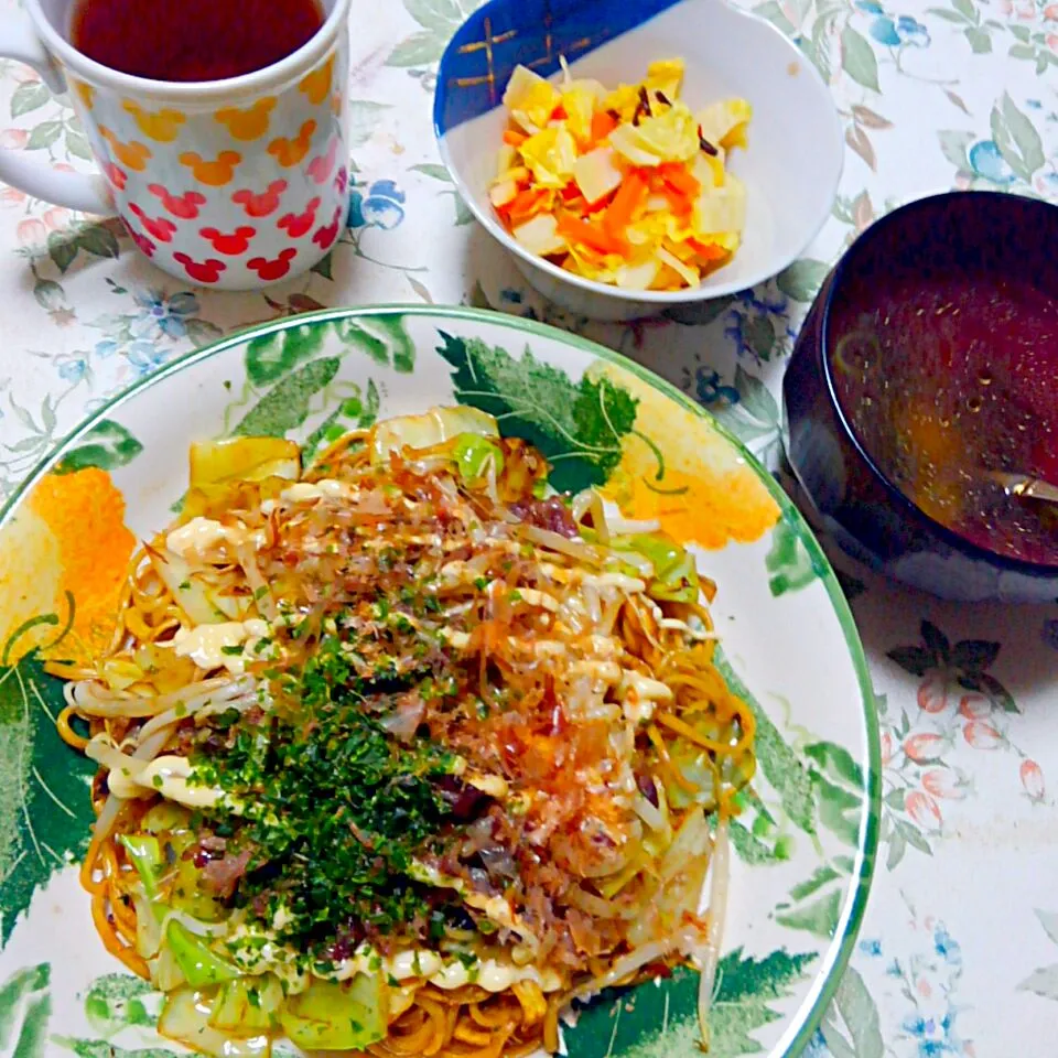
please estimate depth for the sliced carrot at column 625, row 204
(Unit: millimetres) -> 462 mm.
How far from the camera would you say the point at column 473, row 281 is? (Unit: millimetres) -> 493 mm.
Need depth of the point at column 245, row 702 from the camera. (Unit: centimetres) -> 40.4 cm.
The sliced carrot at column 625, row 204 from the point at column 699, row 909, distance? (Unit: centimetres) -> 20.6 cm.
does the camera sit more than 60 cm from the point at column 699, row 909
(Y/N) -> N.
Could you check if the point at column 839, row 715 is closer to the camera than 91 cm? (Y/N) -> Y.
